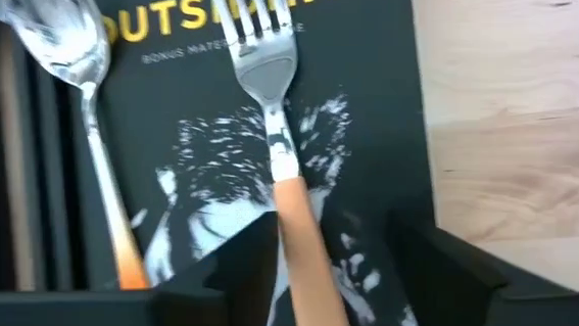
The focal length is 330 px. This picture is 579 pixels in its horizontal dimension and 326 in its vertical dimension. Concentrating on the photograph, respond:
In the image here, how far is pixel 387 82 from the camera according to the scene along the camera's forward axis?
98 mm

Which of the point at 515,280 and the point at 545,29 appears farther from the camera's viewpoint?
the point at 545,29

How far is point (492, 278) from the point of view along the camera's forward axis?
0.196 ft

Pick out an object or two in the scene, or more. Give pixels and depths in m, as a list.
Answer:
- fork (279,143): 0.107 m
- spoon (69,51): 0.123 m

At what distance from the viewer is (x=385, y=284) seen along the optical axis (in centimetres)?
10.2

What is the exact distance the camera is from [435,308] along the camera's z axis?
0.07 meters

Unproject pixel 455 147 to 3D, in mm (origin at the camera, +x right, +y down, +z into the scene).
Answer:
(56, -5, 109)

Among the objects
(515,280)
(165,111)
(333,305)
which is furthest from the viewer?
(165,111)

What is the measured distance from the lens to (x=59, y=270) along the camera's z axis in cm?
13.2

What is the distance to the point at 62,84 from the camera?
0.433 ft

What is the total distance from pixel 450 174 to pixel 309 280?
0.193 ft

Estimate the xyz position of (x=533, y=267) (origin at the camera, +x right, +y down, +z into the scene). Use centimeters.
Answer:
(8.0, 3.4, 10.4)

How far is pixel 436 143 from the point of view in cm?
11.1

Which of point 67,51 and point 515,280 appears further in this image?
point 67,51

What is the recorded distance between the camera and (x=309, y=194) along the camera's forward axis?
0.348 feet

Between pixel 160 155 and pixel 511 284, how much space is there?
4.30 inches

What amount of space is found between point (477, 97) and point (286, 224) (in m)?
0.08
